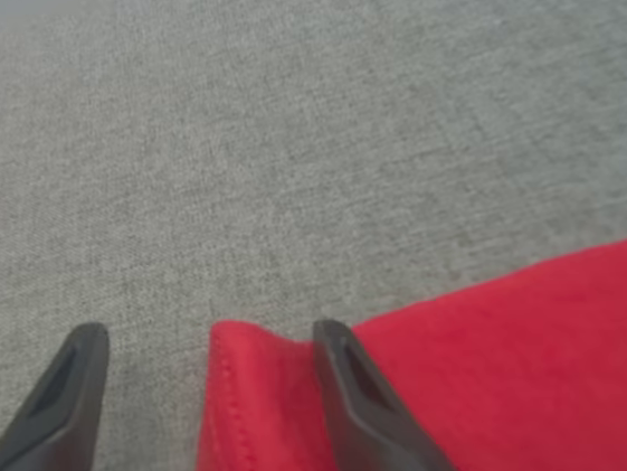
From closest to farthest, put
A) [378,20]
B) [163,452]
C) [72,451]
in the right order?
[72,451], [163,452], [378,20]

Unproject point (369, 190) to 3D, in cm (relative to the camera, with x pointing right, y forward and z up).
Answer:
(1.2, 12.7, 1.0)

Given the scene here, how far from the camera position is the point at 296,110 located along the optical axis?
0.485 feet

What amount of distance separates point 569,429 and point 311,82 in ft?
0.343

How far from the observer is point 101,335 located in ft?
0.307

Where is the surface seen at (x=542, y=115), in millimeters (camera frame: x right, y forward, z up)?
(50, 134, 26)

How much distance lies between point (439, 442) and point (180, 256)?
0.066 meters

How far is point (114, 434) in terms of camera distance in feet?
0.320

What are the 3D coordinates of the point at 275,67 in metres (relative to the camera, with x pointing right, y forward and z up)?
(-0.011, 0.161, 0.047)

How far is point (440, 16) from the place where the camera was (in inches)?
6.47

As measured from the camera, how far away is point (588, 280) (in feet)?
0.345

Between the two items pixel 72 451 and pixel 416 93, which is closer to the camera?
pixel 72 451

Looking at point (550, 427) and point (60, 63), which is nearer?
point (550, 427)

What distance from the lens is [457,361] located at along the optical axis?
3.91 inches

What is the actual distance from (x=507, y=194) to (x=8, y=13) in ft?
0.728

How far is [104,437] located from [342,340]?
49mm

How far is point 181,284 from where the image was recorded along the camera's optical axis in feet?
0.386

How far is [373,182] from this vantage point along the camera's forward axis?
12.8cm

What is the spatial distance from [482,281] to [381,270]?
0.061 ft

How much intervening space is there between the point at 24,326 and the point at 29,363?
0.010 metres

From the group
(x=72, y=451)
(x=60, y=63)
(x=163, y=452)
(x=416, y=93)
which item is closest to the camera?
(x=72, y=451)

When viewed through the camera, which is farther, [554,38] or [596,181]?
[554,38]

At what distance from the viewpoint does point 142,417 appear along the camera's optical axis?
9.9cm
